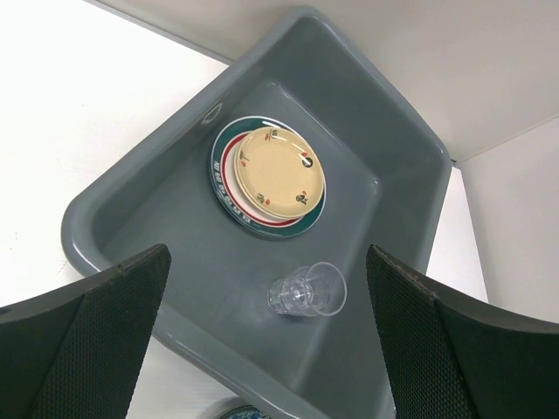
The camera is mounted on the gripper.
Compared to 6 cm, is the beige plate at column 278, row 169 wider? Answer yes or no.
yes
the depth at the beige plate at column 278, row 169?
around 54.0 cm
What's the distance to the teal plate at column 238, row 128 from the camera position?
around 52.3 cm
